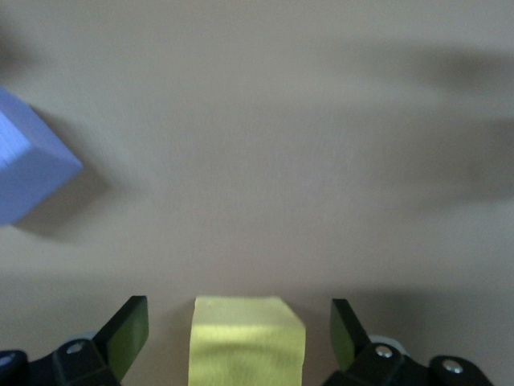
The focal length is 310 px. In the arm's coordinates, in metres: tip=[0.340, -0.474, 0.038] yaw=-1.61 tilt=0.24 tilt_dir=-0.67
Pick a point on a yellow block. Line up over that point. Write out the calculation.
Yellow block: at (246, 339)
Where the gripper would land: (239, 313)
Offset right in the picture ≈ 0.002 m
Offset up in the picture ≈ -0.010 m
Picture right, in the arm's axes = (cos(yaw), sin(yaw)) = (cos(-1.61), sin(-1.61)) = (-0.039, -0.999)
Picture up, in the arm's axes = (-sin(yaw), cos(yaw)) = (0.999, -0.039)
Move = offset right × picture right + offset up × picture up = 0.002 × (-0.039, -0.999) + (-0.010) × (0.999, -0.039) = (-0.010, -0.002) m
Target = tip + move = (0.340, -0.474) + (-0.010, -0.002) = (0.330, -0.476) m
Distance to move = √((-0.010)² + (-0.002)²) = 0.010 m
Lined up to begin with (within 0.02 m)? 0.010 < 0.02, so yes
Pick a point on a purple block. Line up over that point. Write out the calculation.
Purple block: at (38, 164)
Where the gripper would land: (239, 313)
Offset right in the picture ≈ -0.108 m
Offset up in the picture ≈ 0.081 m
Picture right, in the arm's axes = (cos(yaw), sin(yaw)) = (cos(-1.61), sin(-1.61)) = (-0.039, -0.999)
Picture up, in the arm's axes = (-sin(yaw), cos(yaw)) = (0.999, -0.039)
Move = offset right × picture right + offset up × picture up = -0.108 × (-0.039, -0.999) + 0.081 × (0.999, -0.039) = (0.085, 0.105) m
Target = tip + move = (0.340, -0.474) + (0.085, 0.105) = (0.425, -0.369) m
Distance to move = √(0.085² + 0.105²) = 0.135 m
Lined up to begin with (within 0.02 m)? 0.135 ≥ 0.02, so no
